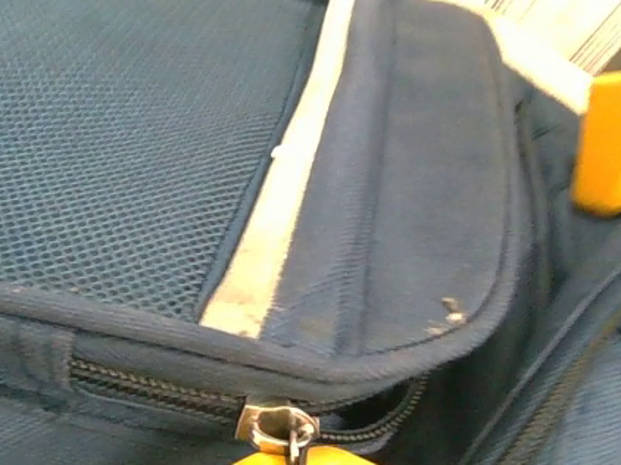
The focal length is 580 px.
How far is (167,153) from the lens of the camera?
119mm

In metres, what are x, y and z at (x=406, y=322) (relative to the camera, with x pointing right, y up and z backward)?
(0.018, -0.017, -0.110)

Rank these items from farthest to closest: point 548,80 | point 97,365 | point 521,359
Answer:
point 548,80, point 521,359, point 97,365

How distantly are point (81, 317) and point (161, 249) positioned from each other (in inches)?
0.77

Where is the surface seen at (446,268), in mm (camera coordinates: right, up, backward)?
(30, -8, -126)

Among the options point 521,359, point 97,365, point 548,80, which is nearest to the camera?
point 97,365

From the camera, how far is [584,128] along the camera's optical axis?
16.0cm

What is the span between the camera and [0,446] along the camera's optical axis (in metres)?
0.096

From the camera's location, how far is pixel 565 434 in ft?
0.340

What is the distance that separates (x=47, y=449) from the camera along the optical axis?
0.321 ft

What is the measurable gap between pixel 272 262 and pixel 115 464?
0.047 m

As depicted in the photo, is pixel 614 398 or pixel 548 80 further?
pixel 548 80

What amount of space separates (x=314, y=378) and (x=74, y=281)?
0.135 feet

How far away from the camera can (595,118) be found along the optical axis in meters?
0.156

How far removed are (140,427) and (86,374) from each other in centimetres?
1.7

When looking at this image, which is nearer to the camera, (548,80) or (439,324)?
(439,324)

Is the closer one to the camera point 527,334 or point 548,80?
point 527,334

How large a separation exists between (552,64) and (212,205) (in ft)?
1.859

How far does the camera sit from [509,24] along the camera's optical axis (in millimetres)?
621

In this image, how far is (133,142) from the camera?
0.119m

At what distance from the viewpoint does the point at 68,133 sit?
4.51 inches

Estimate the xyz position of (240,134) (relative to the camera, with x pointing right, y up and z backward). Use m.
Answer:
(-0.016, 0.022, -0.131)

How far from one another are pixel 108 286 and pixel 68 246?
0.035ft
